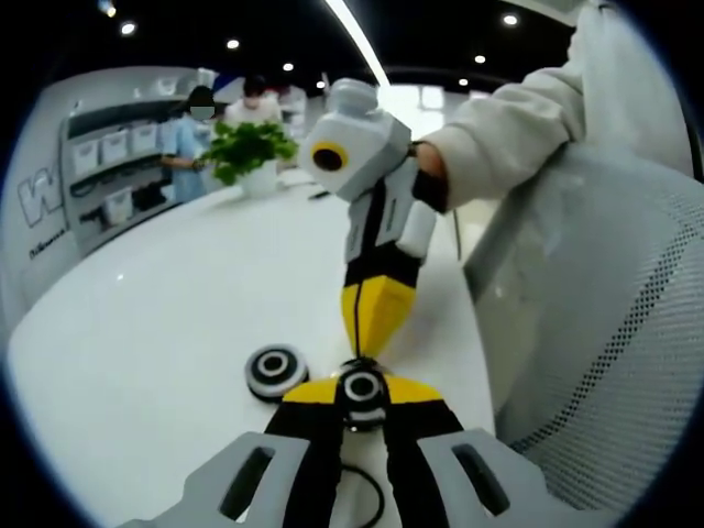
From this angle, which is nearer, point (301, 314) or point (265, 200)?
point (301, 314)

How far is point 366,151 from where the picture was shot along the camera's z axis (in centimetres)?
14.3

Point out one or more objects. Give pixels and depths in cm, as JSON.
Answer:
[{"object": "wheel", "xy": [361, 385], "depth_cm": 11.0}]

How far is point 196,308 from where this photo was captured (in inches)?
8.26

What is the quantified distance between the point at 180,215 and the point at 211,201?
175mm

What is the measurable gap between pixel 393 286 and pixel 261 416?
0.114 meters

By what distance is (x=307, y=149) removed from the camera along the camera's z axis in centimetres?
15.1

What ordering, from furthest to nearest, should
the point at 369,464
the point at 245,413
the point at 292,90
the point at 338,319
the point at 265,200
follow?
the point at 292,90
the point at 265,200
the point at 338,319
the point at 245,413
the point at 369,464

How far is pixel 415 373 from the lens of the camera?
14.6 cm

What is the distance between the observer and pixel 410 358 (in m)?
0.158

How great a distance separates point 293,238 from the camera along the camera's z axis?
374mm

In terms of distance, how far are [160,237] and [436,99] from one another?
17.315 ft

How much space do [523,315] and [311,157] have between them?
23.3 centimetres

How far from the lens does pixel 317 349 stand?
0.552ft

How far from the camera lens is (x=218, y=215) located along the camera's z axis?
589mm

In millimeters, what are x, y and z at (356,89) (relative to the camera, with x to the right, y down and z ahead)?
(0, -126, 128)

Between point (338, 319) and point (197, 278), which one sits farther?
point (197, 278)

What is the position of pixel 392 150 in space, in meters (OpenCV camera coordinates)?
(0.023, -0.080, 0.141)
